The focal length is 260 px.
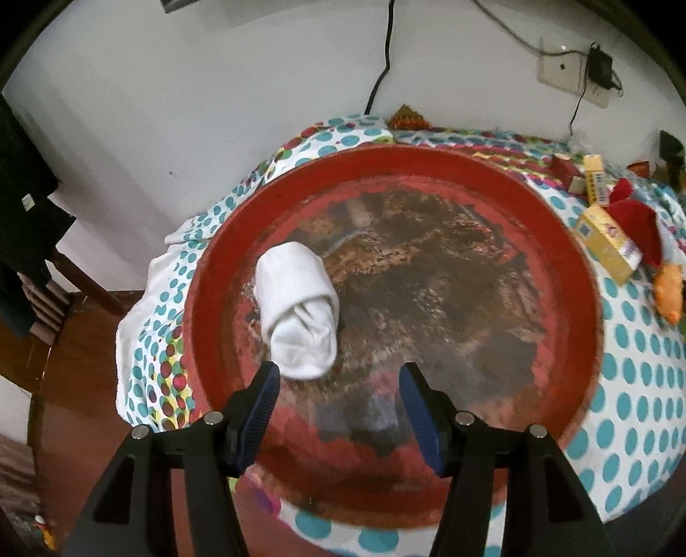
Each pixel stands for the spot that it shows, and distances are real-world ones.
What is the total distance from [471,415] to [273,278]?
0.420 ft

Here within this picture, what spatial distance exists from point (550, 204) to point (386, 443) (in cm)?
30.6

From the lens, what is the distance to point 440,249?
21.2 cm

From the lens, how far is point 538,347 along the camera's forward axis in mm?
150

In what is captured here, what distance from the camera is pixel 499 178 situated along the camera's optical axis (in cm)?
20.7

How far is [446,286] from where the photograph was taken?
192 mm

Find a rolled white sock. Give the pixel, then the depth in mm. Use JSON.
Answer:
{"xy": [298, 309], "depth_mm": 150}

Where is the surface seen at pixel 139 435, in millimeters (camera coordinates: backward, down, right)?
(-56, 44, -63)

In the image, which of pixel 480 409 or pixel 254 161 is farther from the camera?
pixel 254 161

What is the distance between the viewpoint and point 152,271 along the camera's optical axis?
1.556ft

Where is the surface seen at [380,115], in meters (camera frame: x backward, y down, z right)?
(-0.349, -0.291, 0.068)

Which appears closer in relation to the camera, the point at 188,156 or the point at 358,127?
the point at 358,127

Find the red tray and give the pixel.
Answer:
(570, 266)

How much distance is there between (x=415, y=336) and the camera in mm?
176

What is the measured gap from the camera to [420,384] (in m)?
0.09

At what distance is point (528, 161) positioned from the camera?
26.7 cm

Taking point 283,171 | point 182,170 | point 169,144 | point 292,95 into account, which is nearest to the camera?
point 283,171

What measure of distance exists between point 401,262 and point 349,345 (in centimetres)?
8.2

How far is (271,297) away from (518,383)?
17.2 cm
